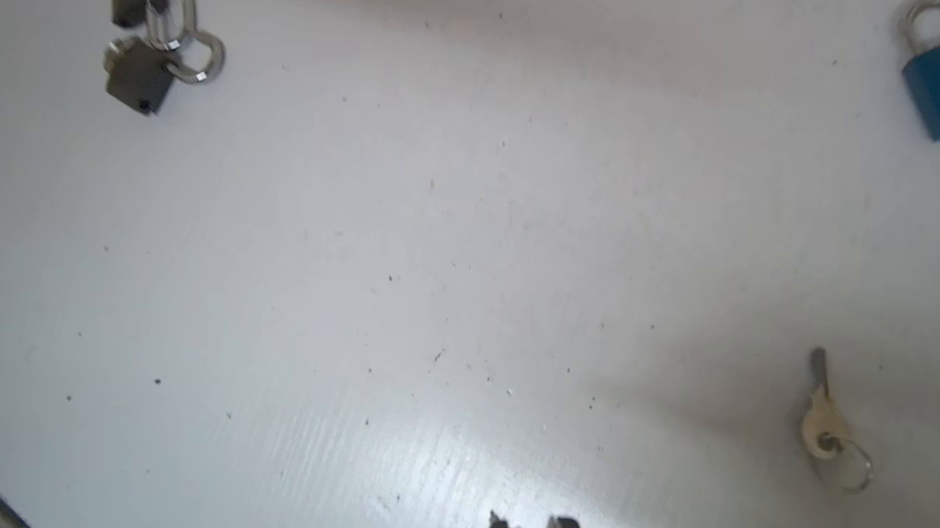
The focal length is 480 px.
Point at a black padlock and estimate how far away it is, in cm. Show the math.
Pixel: (137, 64)
Edge pixels: (122, 101), (150, 45)
Apparent size = sqrt((150 - 122)**2 + (101 - 45)**2) = 63 px
Physical size ~ 3.2 cm
Distance = focal length * physical size / apparent size = 480 * 3.2 / 63 = 24.4 cm
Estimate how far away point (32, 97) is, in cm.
30.0
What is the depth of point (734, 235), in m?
0.163
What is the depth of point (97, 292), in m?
0.256
